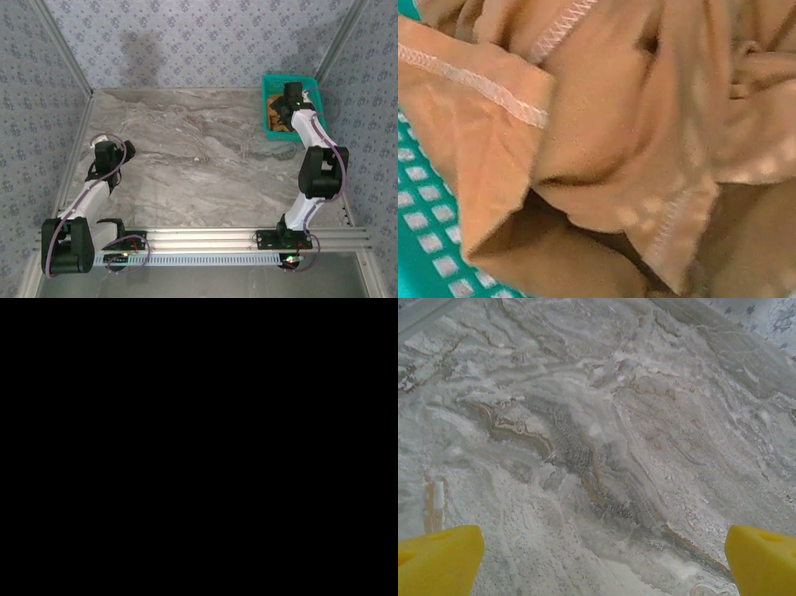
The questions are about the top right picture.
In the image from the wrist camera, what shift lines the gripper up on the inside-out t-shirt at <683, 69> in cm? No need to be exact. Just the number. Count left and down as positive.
-3, -2
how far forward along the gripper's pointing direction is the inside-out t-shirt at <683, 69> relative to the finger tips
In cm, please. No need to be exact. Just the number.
9
